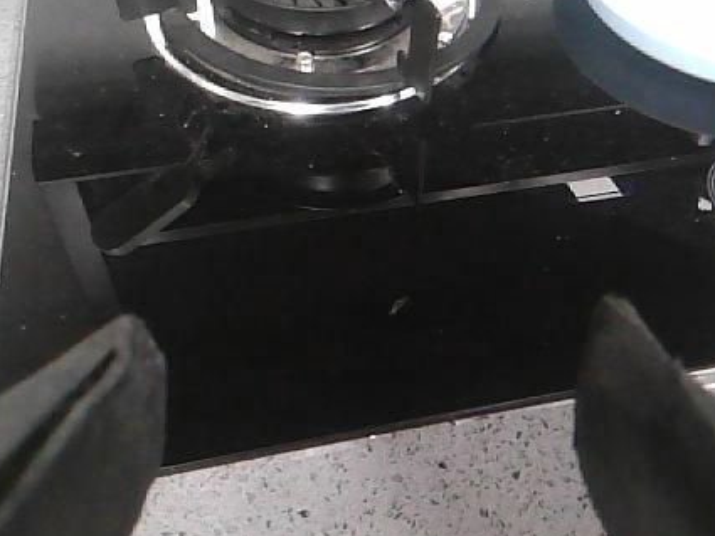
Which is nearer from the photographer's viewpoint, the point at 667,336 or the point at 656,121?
the point at 667,336

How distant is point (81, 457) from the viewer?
0.290ft

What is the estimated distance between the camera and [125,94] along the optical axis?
1.256 ft

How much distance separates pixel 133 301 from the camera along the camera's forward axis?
31.6 centimetres

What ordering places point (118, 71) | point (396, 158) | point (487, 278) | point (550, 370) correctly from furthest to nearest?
point (118, 71)
point (396, 158)
point (487, 278)
point (550, 370)

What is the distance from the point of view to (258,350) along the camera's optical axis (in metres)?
0.304

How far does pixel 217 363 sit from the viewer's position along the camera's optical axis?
0.301m

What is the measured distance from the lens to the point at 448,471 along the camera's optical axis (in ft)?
0.915

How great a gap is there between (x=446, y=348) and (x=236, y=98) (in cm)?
15.5

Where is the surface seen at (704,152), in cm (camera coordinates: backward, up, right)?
(-36.1, 5.2, 15.5)

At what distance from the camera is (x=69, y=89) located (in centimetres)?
38.5

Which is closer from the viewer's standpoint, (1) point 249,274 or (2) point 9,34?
(1) point 249,274

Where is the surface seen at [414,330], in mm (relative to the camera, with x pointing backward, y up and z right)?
(-308, -23, 21)

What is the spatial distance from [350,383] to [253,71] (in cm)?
15.6

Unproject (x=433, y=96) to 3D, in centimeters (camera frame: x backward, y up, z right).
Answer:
(-37.9, 8.0, 3.5)

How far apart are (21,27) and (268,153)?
15.7 centimetres

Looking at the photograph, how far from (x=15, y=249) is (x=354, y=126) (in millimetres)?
149

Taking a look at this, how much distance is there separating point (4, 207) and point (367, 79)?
0.531 ft

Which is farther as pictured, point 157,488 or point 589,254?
point 589,254

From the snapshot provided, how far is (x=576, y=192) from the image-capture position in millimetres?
348

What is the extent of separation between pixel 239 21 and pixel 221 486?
0.705 ft

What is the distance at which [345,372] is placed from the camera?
0.298 meters

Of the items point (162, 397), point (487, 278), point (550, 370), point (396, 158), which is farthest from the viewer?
point (396, 158)
